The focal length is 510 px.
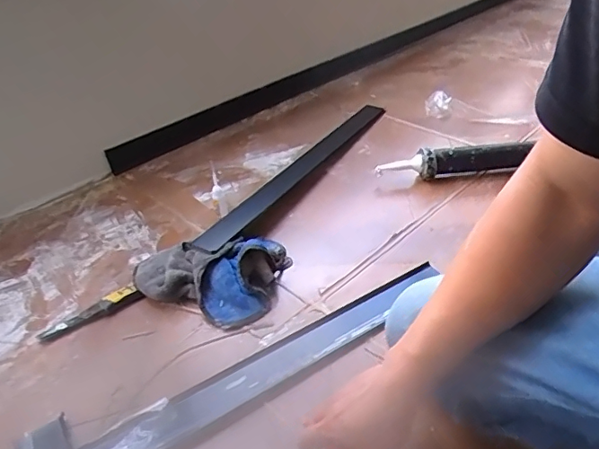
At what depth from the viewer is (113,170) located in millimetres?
1182

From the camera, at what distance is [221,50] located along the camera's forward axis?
3.895ft

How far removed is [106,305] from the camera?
0.800 meters

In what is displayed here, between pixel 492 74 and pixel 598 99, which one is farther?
pixel 492 74

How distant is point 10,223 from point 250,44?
66.7 cm

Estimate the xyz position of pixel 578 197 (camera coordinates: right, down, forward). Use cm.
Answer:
(23.1, -2.3, 40.8)

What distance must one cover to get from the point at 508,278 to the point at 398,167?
2.050 ft

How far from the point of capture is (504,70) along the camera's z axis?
1.534 m

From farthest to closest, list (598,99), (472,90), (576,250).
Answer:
(472,90) → (576,250) → (598,99)

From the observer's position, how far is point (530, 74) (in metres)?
1.508

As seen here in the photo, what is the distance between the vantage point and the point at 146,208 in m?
1.045

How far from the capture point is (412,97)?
140.4 centimetres

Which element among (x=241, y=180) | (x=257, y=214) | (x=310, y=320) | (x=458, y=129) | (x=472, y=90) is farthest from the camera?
(x=472, y=90)

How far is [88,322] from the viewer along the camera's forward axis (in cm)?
79.0

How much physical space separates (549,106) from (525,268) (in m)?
0.139

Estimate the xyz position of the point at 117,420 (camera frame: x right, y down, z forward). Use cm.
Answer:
(-22.5, 24.3, 64.7)

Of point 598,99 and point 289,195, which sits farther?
point 289,195

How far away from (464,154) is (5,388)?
869 millimetres

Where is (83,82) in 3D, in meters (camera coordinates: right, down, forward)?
(-0.377, -0.249, 0.918)

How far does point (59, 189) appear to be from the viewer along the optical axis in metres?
1.141

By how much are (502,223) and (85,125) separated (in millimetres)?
871

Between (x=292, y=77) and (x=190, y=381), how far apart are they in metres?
1.012

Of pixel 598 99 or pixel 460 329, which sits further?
pixel 460 329
